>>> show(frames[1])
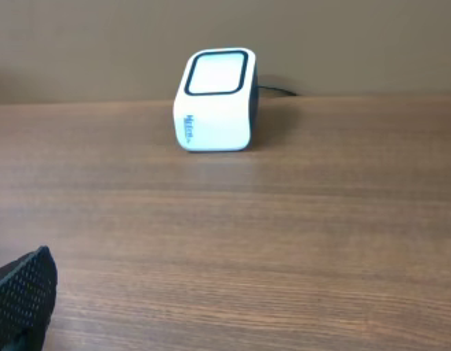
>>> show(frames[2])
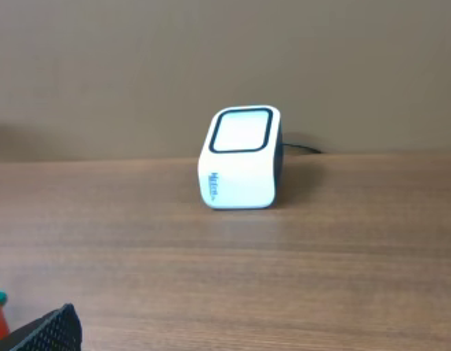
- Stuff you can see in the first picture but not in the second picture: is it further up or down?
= down
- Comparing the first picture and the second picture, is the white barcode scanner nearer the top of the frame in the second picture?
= no
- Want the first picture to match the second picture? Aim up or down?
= up
